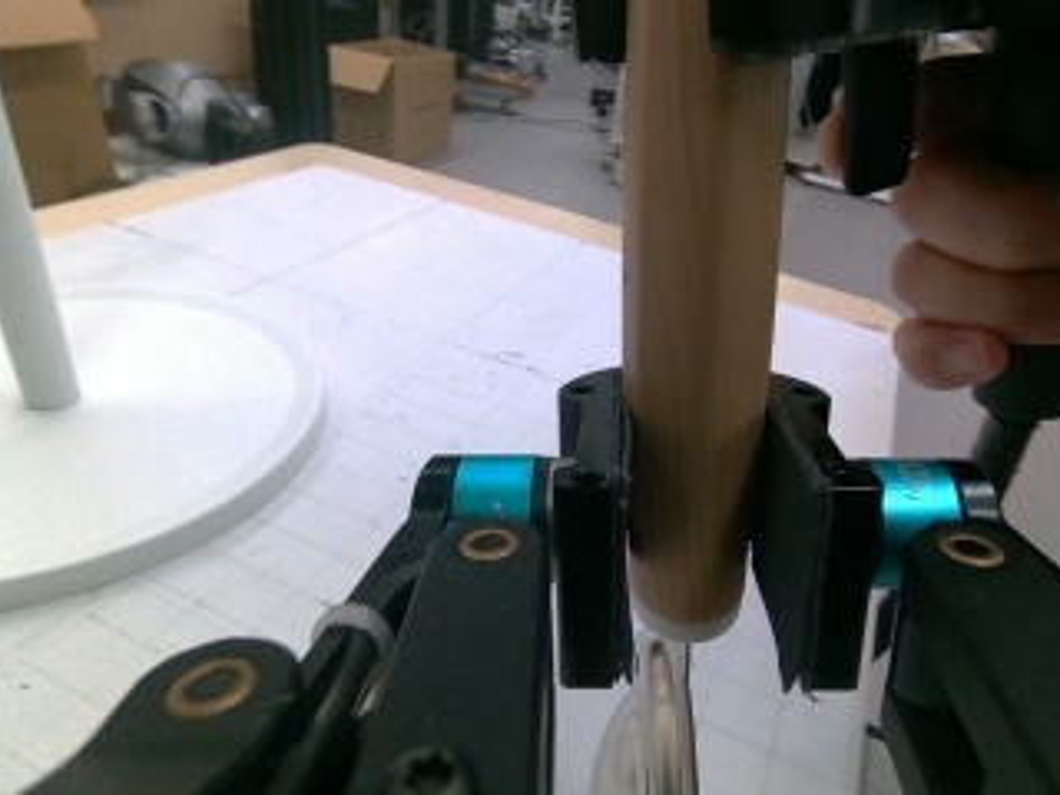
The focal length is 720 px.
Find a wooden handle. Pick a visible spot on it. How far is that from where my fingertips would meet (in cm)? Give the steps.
Where the fingertips would meet: at (681, 444), depth: about 11.4 cm
Wooden handle: at (703, 101), depth: about 7.9 cm
Forward = object depth - fingertip depth = 7.9 - 11.4 = -3.5 cm
Right of the fingertips: about 0.0 cm
Down from the fingertips: about -4.0 cm
Straight-line distance = sqrt(forward^2 + right^2 + down^2) = sqrt((-3.5)^2 + 0.0^2 + (-4.0)^2) = 5.3 cm
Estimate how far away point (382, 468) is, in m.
0.309
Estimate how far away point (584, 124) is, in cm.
356.7
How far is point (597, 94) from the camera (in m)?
4.015
